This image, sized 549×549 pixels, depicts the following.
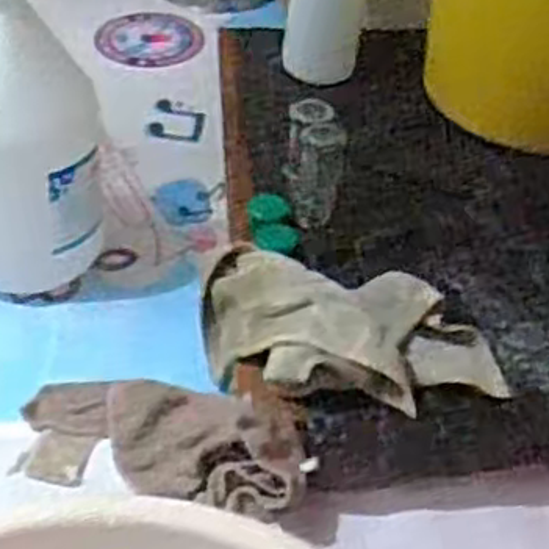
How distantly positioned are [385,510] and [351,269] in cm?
26.4

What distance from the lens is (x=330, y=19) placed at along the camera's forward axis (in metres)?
1.173

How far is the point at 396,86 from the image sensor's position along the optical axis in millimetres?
1213

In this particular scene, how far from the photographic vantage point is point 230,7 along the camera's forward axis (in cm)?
150.4

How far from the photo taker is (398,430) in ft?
2.721

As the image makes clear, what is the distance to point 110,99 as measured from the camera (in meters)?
1.283

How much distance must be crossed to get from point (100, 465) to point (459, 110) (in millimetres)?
568

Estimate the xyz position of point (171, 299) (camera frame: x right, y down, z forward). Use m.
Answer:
(-0.101, 0.024, 0.987)

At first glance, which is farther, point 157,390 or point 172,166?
point 172,166

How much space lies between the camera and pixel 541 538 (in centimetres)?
82.9

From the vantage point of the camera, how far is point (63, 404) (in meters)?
0.869

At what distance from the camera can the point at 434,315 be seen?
0.873 metres

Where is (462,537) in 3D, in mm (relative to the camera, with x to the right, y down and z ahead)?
(149, 208, 833)

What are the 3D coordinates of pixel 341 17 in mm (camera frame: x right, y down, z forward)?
(79, -302, 1173)

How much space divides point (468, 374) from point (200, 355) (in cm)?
23.9

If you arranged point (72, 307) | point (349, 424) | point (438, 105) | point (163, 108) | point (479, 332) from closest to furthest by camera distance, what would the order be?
point (349, 424), point (479, 332), point (72, 307), point (438, 105), point (163, 108)

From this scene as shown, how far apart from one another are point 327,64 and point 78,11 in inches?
18.38

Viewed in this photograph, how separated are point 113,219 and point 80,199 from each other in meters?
0.139

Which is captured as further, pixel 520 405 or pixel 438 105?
pixel 438 105

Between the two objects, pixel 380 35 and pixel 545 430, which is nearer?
pixel 545 430

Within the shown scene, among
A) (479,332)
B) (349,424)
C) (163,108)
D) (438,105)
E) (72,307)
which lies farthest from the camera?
(163,108)

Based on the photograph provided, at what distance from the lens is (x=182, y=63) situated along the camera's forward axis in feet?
4.406

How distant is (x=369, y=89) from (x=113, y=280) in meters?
0.406
